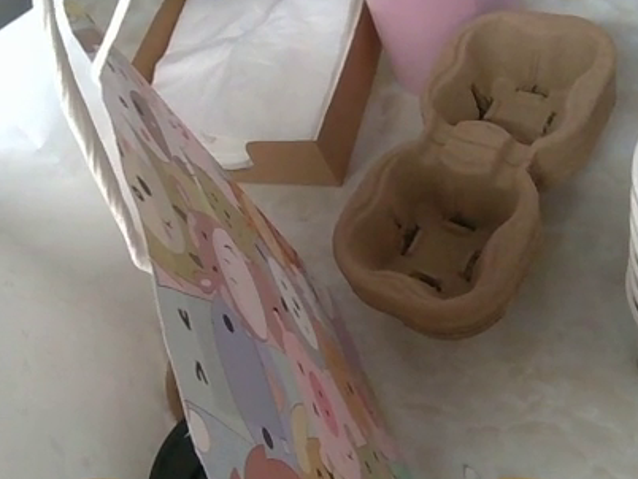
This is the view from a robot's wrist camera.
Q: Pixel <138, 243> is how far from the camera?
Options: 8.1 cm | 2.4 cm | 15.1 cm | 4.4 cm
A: 15.1 cm
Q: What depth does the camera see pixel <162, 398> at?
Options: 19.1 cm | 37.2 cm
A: 37.2 cm
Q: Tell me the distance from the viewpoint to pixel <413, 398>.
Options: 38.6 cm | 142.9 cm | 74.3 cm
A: 38.6 cm
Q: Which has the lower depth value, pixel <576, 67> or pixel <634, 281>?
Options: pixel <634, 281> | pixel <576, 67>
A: pixel <634, 281>
